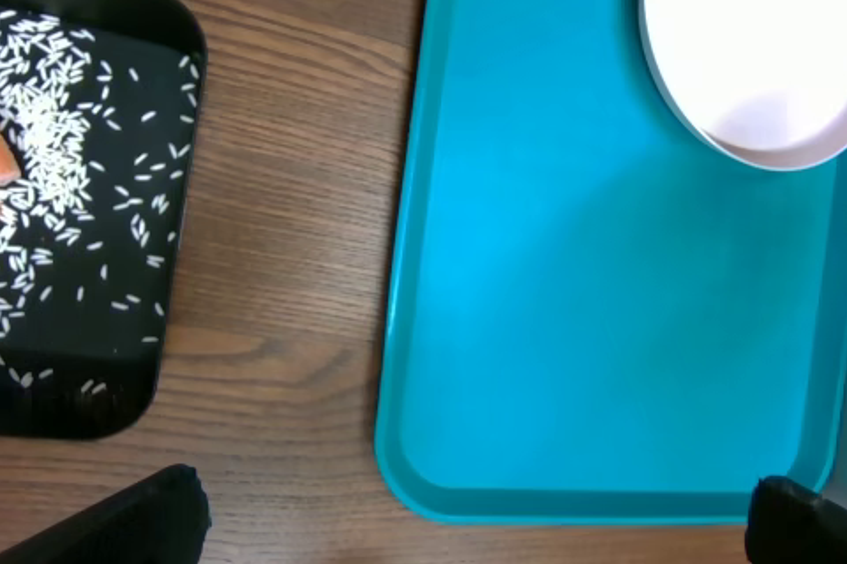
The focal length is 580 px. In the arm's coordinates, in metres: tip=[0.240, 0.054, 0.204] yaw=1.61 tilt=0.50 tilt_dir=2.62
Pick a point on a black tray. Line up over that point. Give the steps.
Black tray: at (78, 337)
Spot straight below the gripper: (360, 342)
Offset right in the picture ≈ -0.128 m
Offset up in the picture ≈ 0.005 m
Picture right, in the arm's axes = (cos(yaw), sin(yaw)) = (cos(1.61), sin(1.61)) = (-0.039, 0.999)
Picture up, in the arm's axes = (-sin(yaw), cos(yaw)) = (-0.999, -0.039)
Move = offset right × picture right + offset up × picture up = -0.128 × (-0.039, 0.999) + 0.005 × (-0.999, -0.039) = (0.000, -0.128) m
New position = tip + move = (0.240, 0.054) + (0.000, -0.128) = (0.240, -0.074) m
Distance to move = √(0.000² + (-0.128)²) = 0.128 m
Lined up to begin with (within 0.02 m)? 0.128 ≥ 0.02, so no
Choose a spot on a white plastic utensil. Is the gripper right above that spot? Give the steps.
White plastic utensil: at (772, 44)
Spot straight below the gripper: (360, 342)
Offset right in the picture ≈ 0.252 m
Offset up in the picture ≈ 0.183 m
Picture right, in the arm's axes = (cos(yaw), sin(yaw)) = (cos(1.61), sin(1.61)) = (-0.039, 0.999)
Picture up, in the arm's axes = (-sin(yaw), cos(yaw)) = (-0.999, -0.039)
Move = offset right × picture right + offset up × picture up = 0.252 × (-0.039, 0.999) + 0.183 × (-0.999, -0.039) = (-0.193, 0.245) m
New position = tip + move = (0.240, 0.054) + (-0.193, 0.245) = (0.047, 0.299) m
Distance to move = √((-0.193)² + 0.245²) = 0.312 m
Lined up (within 0.02 m)? 0.312 ≥ 0.02, so no
